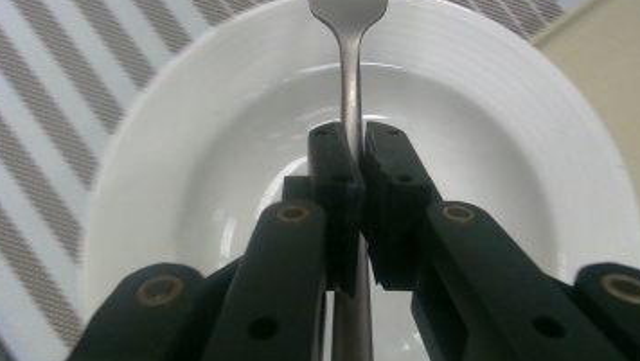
The vector from the fork @ column 351, row 60 to the white plate @ column 524, row 149 has a length of 8.8 cm.
Between the fork @ column 351, row 60 and the white plate @ column 524, row 149, the one more in the foreground is the fork.
Checking the point at column 551, row 153 against the point at column 144, row 336, the one with less depth is the point at column 144, row 336.
The point at column 572, row 273 is at a depth of 15.4 cm.
From where the picture was taken, the point at column 444, row 78 is about 16.3 cm away.
